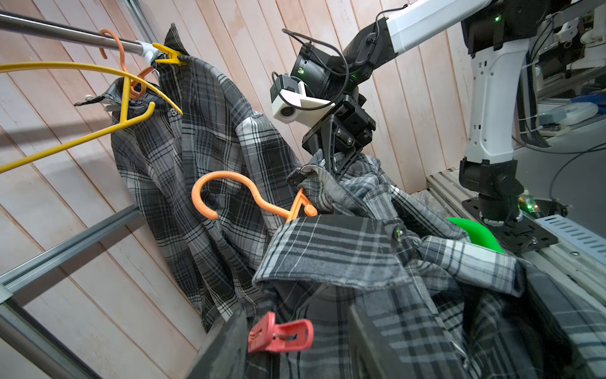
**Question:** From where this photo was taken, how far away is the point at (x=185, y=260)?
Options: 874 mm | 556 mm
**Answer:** 556 mm

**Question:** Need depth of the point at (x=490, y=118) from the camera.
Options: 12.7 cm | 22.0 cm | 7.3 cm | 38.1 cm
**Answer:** 38.1 cm

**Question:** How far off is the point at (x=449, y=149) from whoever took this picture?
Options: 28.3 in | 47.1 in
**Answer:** 28.3 in

